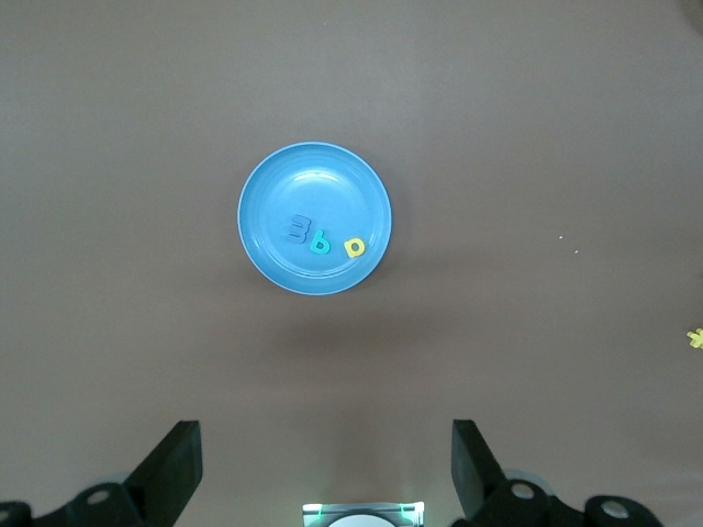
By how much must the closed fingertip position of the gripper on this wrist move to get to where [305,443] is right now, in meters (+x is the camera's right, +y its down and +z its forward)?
(-0.065, 0.206, 0.487)

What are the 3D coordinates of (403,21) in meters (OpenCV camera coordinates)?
(0.059, -0.301, 0.516)

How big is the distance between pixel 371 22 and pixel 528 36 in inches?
7.64

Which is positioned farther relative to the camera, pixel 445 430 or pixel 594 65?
pixel 445 430

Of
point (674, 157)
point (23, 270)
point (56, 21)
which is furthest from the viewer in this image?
point (23, 270)

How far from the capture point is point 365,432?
0.65 meters

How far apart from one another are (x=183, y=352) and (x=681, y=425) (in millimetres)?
756

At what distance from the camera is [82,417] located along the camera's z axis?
64.2 cm

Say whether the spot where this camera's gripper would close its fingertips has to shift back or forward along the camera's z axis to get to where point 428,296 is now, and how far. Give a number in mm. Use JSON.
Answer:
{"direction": "forward", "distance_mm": 432}

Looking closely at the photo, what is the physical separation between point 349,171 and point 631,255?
0.40 m

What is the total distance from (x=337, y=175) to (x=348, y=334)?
22.3 centimetres

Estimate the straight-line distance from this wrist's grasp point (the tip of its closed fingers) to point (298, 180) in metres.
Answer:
0.43

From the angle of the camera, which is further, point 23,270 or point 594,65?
point 23,270

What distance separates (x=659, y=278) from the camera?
1.935 feet

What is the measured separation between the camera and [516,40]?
1.706ft

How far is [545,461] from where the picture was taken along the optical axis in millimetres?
659

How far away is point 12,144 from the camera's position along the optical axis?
0.55 meters

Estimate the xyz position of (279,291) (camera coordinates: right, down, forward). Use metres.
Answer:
(-0.105, 0.032, 0.595)

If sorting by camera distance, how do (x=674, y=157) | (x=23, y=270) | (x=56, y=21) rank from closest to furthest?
1. (x=56, y=21)
2. (x=674, y=157)
3. (x=23, y=270)

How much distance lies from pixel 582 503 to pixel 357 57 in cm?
74.9

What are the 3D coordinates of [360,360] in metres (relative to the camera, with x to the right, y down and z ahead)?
(0.009, 0.134, 0.619)

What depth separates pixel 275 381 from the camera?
627 mm

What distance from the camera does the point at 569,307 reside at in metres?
0.60

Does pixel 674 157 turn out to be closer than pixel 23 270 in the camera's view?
Yes

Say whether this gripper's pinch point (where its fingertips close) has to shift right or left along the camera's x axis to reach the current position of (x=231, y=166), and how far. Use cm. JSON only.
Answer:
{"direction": "left", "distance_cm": 15.1}

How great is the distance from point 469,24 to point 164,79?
38.5cm

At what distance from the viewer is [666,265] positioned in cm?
58.6
